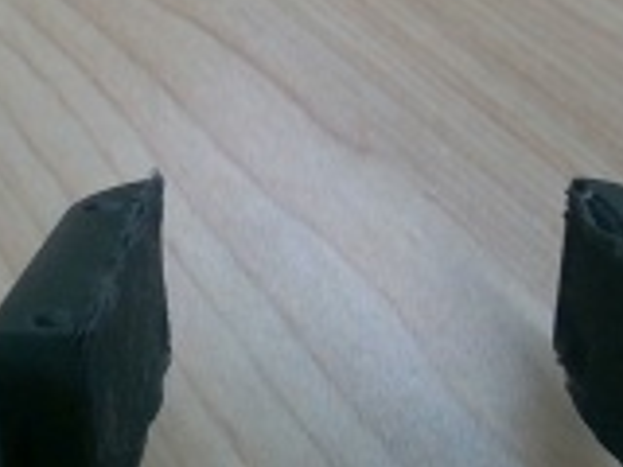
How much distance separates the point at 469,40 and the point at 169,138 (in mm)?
55

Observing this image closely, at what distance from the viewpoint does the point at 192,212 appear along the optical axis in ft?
0.44

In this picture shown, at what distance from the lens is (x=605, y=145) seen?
0.446ft

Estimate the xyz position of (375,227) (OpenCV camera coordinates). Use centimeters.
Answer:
(1.0, -0.1, 13.1)

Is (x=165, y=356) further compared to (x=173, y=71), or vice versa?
(x=173, y=71)

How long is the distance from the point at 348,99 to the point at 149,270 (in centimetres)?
6.6

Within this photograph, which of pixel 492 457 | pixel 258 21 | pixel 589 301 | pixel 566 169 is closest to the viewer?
pixel 589 301

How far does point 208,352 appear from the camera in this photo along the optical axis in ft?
0.40

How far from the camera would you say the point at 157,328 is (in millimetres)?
93

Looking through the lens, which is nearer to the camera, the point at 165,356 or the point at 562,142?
the point at 165,356

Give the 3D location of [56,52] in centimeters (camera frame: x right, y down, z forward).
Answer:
(-4.7, -3.4, 15.4)

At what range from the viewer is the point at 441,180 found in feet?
0.44

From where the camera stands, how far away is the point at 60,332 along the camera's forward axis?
2.56 inches

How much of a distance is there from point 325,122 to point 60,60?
5.1cm

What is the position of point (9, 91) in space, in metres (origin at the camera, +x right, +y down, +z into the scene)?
(-0.054, -0.026, 0.150)

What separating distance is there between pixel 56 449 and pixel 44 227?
0.07m

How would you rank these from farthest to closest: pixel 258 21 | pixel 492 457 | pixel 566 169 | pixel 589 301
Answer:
pixel 258 21, pixel 566 169, pixel 492 457, pixel 589 301

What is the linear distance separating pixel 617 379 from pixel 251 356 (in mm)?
56

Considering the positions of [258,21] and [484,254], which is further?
[258,21]

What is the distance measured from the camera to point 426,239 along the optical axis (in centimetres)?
13.0

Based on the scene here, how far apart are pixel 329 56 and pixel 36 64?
54 millimetres

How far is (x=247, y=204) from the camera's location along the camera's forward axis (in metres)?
0.14

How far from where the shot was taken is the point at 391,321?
12.4cm
